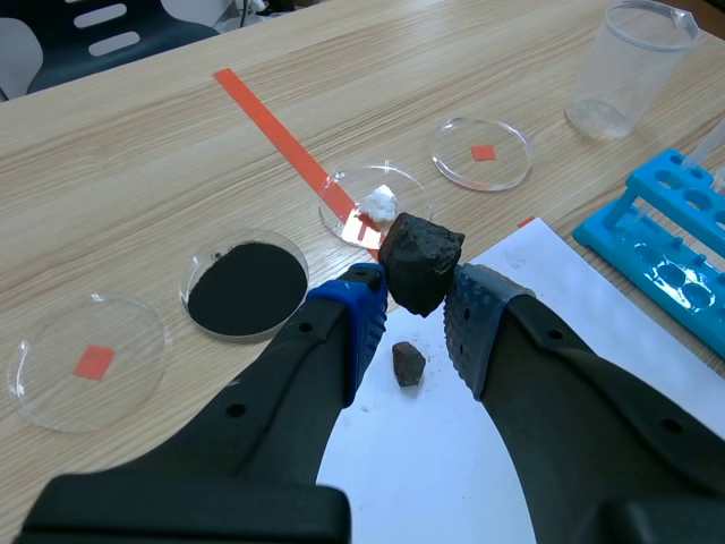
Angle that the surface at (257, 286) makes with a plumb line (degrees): 88
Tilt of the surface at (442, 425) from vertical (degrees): 90
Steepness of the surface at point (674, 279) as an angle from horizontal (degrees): 5
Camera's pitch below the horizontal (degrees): 56
